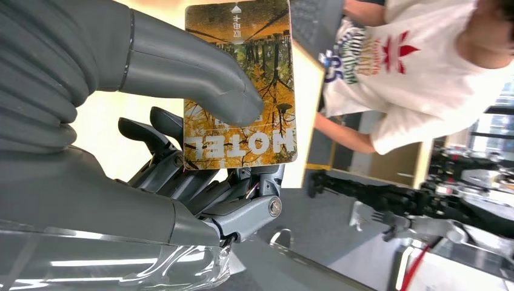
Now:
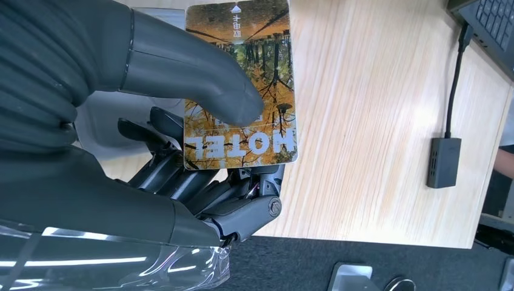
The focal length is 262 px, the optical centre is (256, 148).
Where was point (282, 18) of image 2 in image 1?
moved
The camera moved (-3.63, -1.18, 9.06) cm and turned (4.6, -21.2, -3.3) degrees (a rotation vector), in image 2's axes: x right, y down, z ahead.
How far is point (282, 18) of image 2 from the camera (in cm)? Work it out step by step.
In image 1: it moved, so can't triangulate
Estimated depth ≈ 11.9 cm
